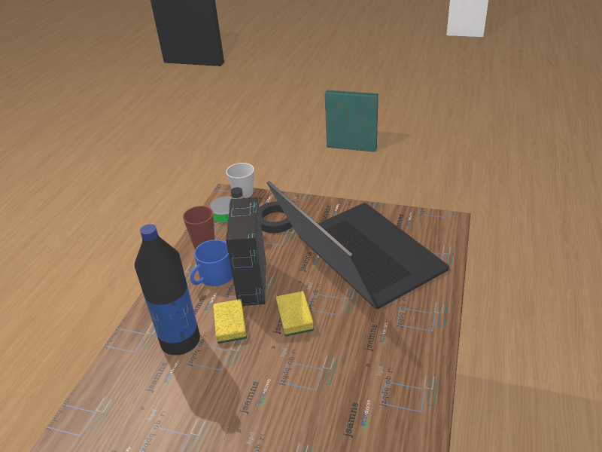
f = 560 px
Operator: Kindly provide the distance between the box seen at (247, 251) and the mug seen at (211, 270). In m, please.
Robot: 0.17 meters
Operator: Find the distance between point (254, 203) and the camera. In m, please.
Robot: 1.28 meters
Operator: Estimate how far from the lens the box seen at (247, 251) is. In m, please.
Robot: 1.21 meters
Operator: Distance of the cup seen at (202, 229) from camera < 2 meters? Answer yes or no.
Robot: Yes
